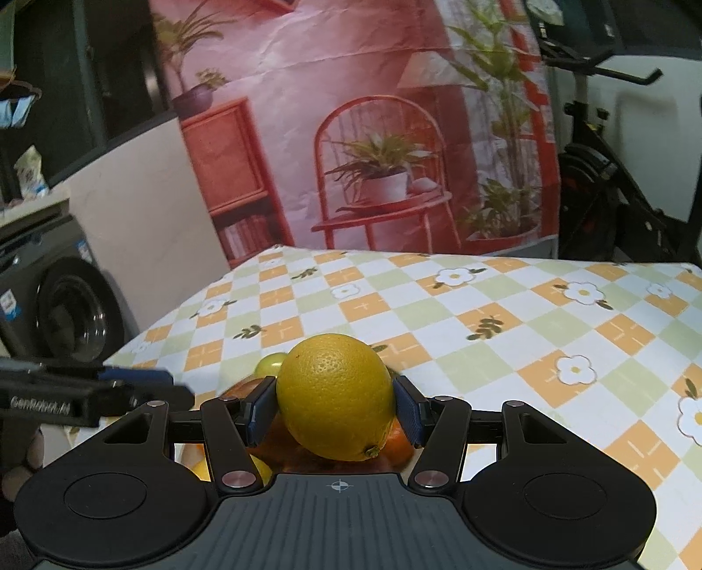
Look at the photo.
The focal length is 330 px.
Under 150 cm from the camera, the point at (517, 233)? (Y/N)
Y.
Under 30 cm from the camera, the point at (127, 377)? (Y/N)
Y.
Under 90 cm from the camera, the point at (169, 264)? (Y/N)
N.
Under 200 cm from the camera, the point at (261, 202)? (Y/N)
Y.
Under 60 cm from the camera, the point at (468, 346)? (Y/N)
Y.
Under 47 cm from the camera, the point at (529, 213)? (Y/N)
N.
